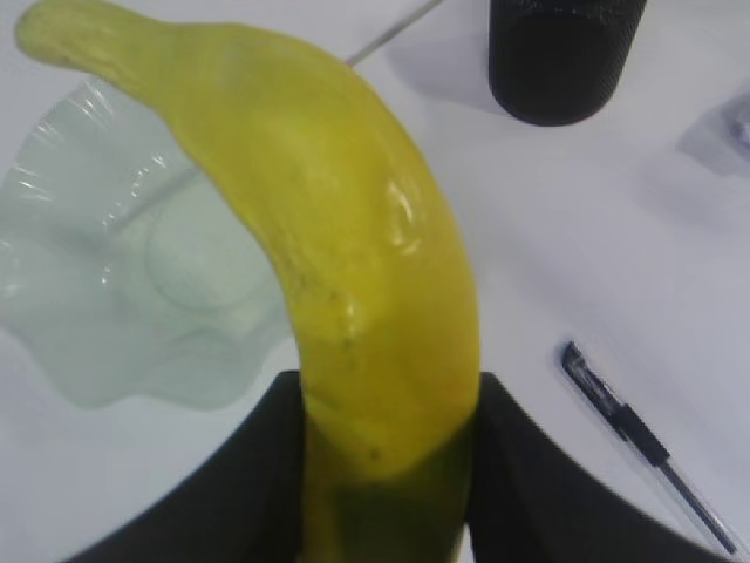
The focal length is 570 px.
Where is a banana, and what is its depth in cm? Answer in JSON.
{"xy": [306, 153], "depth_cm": 9.2}
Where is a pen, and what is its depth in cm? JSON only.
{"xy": [631, 428], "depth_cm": 28.5}
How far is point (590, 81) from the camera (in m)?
0.321
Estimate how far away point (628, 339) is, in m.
0.304
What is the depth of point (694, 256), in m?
0.313
